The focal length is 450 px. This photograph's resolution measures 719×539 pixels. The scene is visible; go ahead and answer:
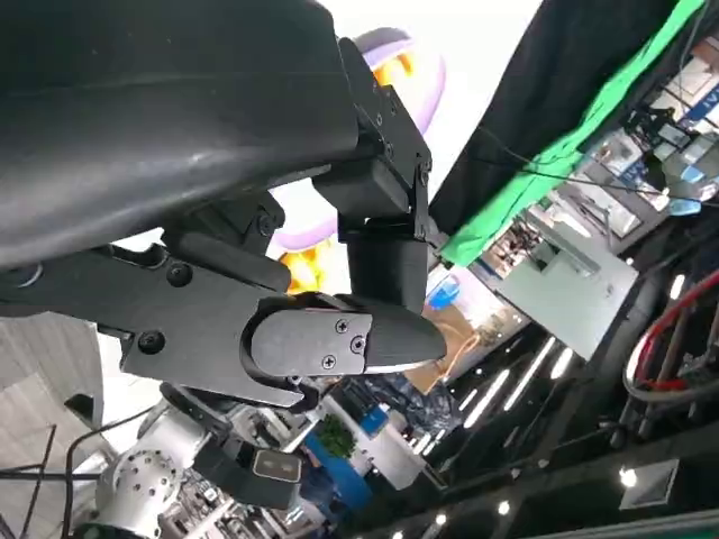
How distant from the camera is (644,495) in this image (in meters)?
2.645

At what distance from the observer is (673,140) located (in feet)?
3.721

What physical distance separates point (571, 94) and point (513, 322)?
6023 mm

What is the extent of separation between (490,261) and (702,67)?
327.1 centimetres

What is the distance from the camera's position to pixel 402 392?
1.948 m

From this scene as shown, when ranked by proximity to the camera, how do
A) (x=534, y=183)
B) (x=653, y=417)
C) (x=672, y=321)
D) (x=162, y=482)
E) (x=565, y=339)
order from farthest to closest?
(x=672, y=321)
(x=653, y=417)
(x=565, y=339)
(x=534, y=183)
(x=162, y=482)

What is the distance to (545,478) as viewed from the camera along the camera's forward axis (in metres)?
3.505

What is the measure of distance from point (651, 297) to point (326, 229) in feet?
17.447

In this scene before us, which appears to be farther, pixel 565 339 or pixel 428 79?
pixel 565 339

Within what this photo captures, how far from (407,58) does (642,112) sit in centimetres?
114.8

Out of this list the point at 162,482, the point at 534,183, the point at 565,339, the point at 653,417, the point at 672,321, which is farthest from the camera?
the point at 672,321

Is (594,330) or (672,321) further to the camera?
(672,321)

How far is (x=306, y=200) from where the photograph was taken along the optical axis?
1.267ft

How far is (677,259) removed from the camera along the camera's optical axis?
482.2cm

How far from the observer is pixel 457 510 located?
406.0 cm

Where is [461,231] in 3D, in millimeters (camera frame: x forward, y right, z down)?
(1060, 228, -95)

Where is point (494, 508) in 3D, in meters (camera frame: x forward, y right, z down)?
(3.808, 1.122, 2.065)

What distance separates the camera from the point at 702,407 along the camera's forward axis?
304.9cm

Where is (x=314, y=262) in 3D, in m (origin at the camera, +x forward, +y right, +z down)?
(0.446, -0.052, -0.009)

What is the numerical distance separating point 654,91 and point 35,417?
6.932 feet

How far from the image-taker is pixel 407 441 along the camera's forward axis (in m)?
5.768

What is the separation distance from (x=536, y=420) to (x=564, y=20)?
4.471m
